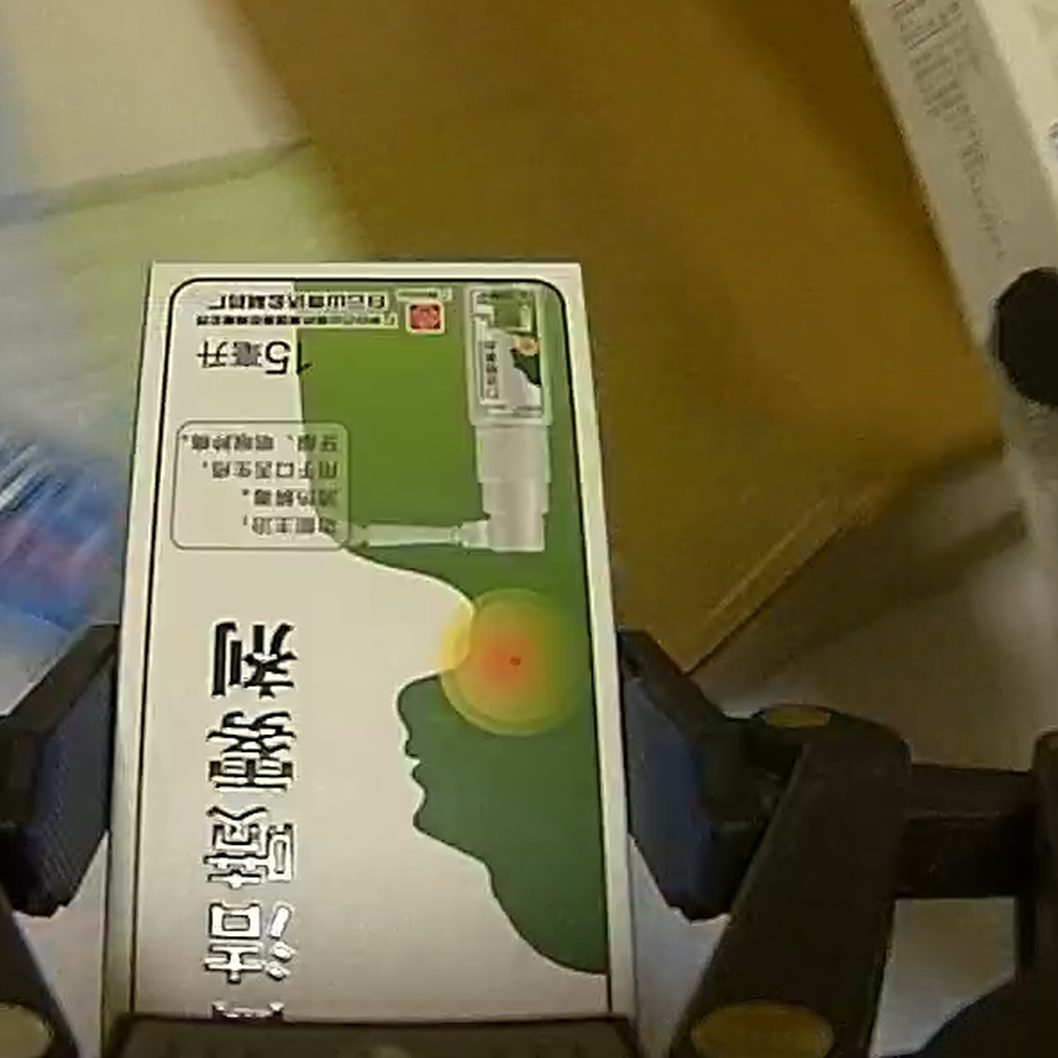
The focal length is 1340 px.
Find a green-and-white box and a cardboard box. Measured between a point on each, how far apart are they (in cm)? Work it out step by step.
Green-and-white box: at (374, 772), depth ~ 13.1 cm
Cardboard box: at (681, 38), depth ~ 51.4 cm
Gap in the image plane ~ 20.5 cm
Depth gap = 51.4 - 13.1 = 38.3 cm
Total distance = sqrt(gap in the image plane**2 + depth gap**2) = sqrt(20.5**2 + 38.3**2) = 43.4 cm
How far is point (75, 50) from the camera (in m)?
0.437
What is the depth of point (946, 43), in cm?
18.5
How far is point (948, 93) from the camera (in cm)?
18.6
